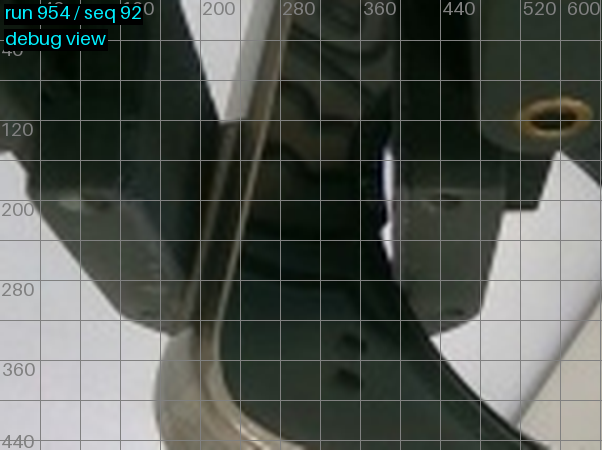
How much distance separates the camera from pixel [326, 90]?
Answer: 0.098 m
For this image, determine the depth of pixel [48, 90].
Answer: 0.077 m
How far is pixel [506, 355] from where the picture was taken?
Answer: 0.305 m
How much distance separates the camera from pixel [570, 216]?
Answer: 0.290 m
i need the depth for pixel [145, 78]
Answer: 0.078 m
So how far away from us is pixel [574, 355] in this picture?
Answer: 0.301 m
